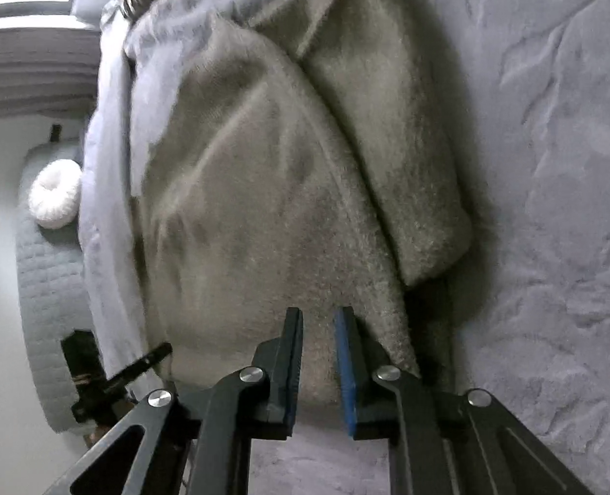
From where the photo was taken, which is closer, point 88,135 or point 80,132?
point 88,135

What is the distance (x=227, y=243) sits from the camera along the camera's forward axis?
0.657 feet

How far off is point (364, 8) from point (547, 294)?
0.476 feet

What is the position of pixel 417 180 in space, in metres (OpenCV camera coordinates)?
(0.040, -0.024, 0.099)

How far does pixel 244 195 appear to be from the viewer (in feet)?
0.59

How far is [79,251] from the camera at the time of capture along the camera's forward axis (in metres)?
1.24

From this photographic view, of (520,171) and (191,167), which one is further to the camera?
(191,167)

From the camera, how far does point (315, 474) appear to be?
16.2 cm

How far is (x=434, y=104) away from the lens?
0.306 ft

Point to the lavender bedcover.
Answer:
[592,152]

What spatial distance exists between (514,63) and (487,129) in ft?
0.09

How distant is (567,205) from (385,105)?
0.08 metres

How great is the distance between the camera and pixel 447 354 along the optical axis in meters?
0.10

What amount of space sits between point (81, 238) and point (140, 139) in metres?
1.12

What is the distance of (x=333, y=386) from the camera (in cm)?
13.8

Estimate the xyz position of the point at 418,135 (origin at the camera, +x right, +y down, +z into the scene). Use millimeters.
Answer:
(40, -39, 95)

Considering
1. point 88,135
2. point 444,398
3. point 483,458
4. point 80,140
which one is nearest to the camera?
point 483,458

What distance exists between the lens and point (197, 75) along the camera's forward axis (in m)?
0.21
